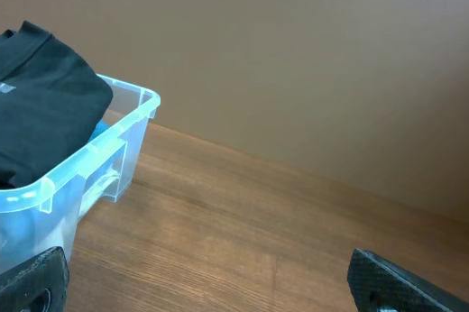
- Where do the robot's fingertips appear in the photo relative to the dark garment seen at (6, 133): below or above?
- below
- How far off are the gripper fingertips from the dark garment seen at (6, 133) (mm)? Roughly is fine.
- approx. 220 millimetres
